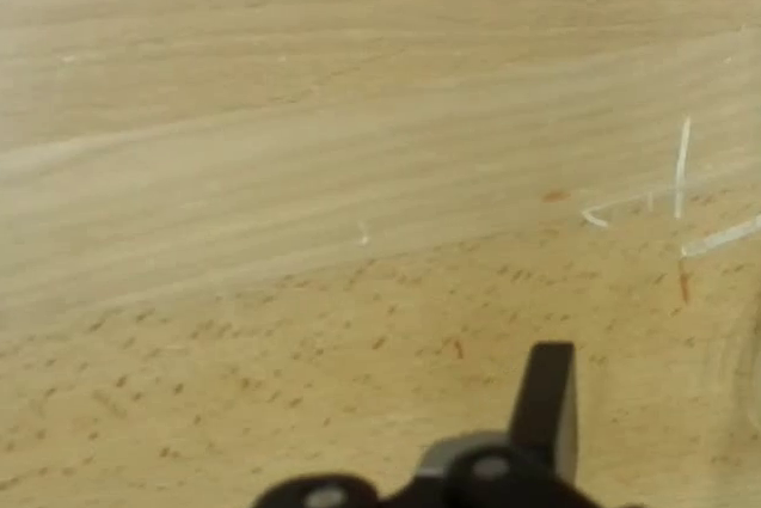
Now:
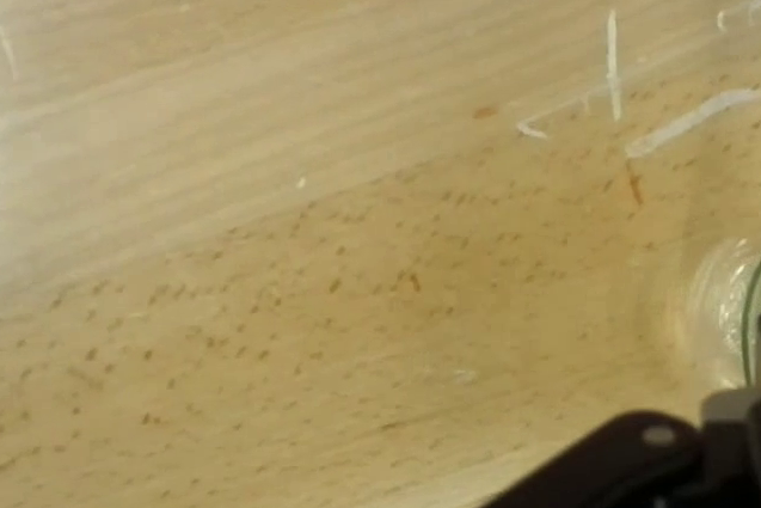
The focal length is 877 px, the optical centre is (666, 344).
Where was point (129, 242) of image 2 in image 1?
[182, 274]
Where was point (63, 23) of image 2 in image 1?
[157, 55]
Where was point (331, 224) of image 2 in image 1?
[387, 282]
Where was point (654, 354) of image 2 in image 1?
[680, 446]
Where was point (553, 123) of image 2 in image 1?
[616, 214]
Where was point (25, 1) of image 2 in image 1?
[123, 29]
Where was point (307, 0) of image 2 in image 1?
[400, 68]
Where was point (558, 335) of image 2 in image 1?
[591, 417]
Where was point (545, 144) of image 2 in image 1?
[606, 232]
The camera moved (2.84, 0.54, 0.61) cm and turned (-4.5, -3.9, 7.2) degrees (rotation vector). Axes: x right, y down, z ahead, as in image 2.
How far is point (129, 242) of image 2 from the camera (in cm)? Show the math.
Same point in image 1: (182, 274)
Lens distortion: small
Without the rotation = (182, 274) rotated by (4.5, 3.9, -7.2) degrees = (245, 264)
Shift in x = 245 - 129 = 116 px
Pixels from centre = 245 - 666 = -421 px
Depth = (focal length × move right - pixels from centre × move ahead) / shift = (877 × 2.84 - (-421) × 0.61) / 116 = (2490.68 - (-256.81)) / 116 = 2747.49 / 116 = 23.7 cm
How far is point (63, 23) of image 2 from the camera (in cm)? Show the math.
Same point in image 1: (157, 55)
Lens distortion: small
Without the rotation = (157, 55) rotated by (4.5, 3.9, -7.2) degrees = (186, 52)
Shift in x = 186 - 63 = 123 px
Pixels from centre = 186 - 666 = -480 px
Depth = (focal length × move right - pixels from centre × move ahead) / shift = (877 × 2.84 - (-480) × 0.61) / 123 = (2490.68 - (-292.8)) / 123 = 2783.48 / 123 = 22.6 cm
